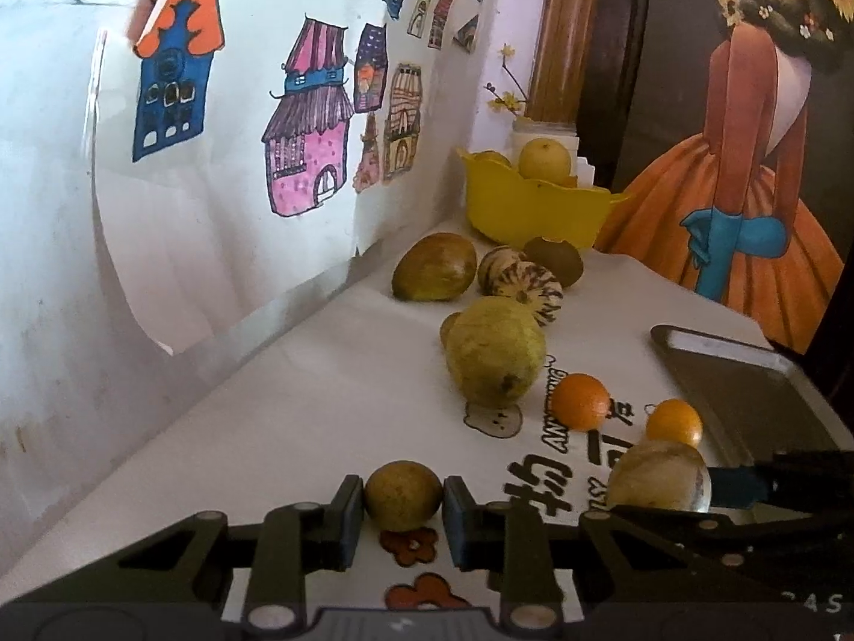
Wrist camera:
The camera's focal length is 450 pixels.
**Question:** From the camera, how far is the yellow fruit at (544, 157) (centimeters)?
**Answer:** About 38.4 centimeters from the camera.

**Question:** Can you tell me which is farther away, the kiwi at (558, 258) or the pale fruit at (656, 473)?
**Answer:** I'd go with the kiwi.

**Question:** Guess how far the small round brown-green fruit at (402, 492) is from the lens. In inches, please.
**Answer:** Estimated at 5.6 inches.

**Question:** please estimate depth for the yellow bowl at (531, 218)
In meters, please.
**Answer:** About 0.441 meters from the camera.

